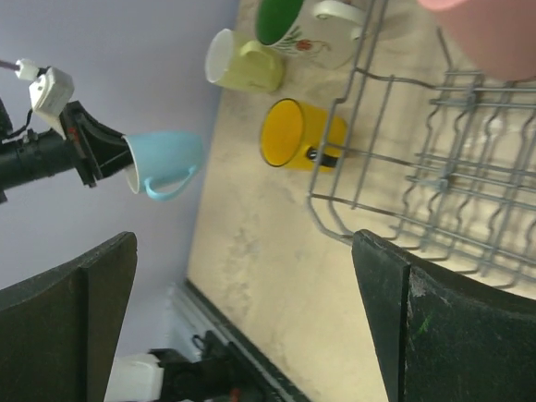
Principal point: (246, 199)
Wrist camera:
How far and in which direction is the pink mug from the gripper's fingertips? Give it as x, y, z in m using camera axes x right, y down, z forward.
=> (0.164, -0.144, 0.093)
